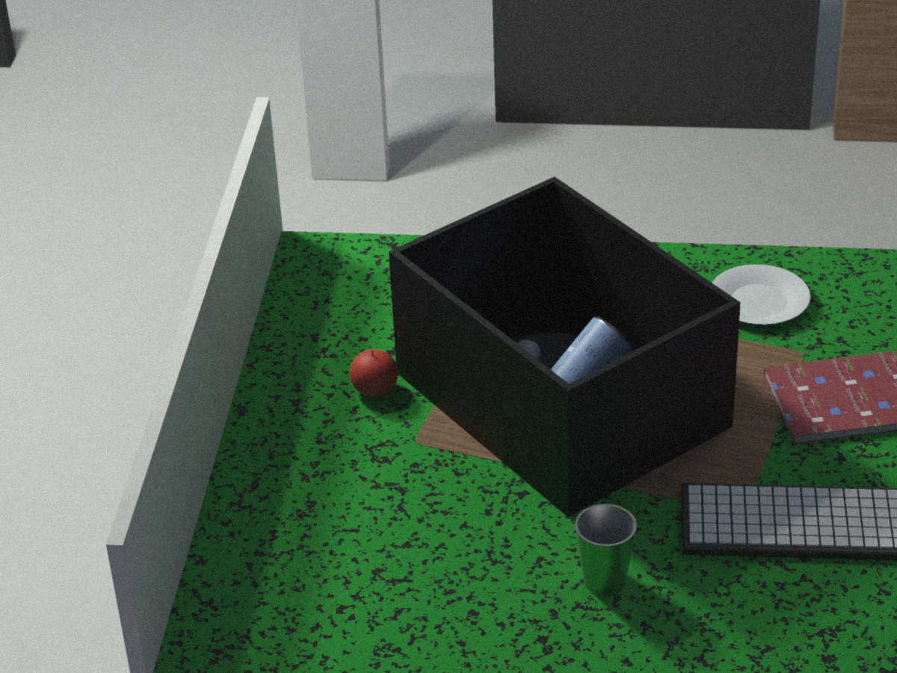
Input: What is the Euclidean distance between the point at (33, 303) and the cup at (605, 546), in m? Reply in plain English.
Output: About 2.17 meters apart.
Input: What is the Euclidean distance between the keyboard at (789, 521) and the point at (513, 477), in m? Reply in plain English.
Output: About 0.38 meters apart.
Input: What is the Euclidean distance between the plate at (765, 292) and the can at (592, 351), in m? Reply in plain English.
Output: About 0.39 meters apart.
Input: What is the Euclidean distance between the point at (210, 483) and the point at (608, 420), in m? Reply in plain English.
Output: About 0.57 meters apart.
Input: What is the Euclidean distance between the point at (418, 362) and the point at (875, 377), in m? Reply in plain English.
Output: About 0.66 meters apart.
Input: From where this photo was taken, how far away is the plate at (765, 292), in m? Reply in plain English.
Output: 3.17 meters or so.
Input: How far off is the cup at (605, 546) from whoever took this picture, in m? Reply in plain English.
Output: 2.61 meters.
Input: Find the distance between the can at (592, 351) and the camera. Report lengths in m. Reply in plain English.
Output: Roughly 2.92 meters from the viewpoint.
